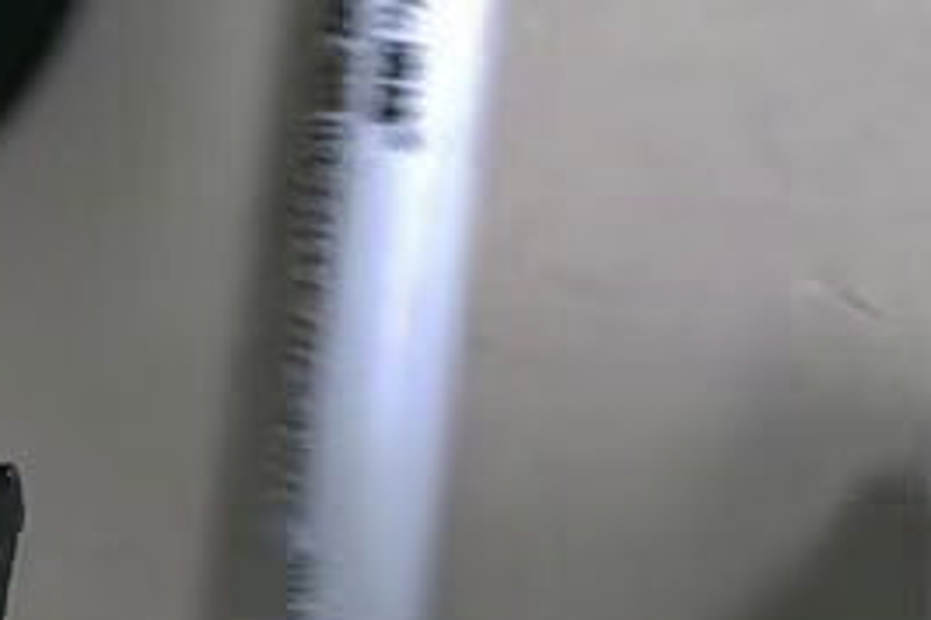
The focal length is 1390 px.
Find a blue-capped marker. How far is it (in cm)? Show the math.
Location: (393, 127)
Edges: (288, 245), (465, 266)
Apparent size = √((465 − 288)² + (266 − 245)²) = 178 px
Actual size ≈ 1.5 cm
Depth = focal length × actual size / apparent size = 1390 × 1.5 / 178 = 11.7 cm
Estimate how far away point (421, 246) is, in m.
0.111
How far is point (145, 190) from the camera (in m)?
0.129
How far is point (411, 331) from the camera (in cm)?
11.1
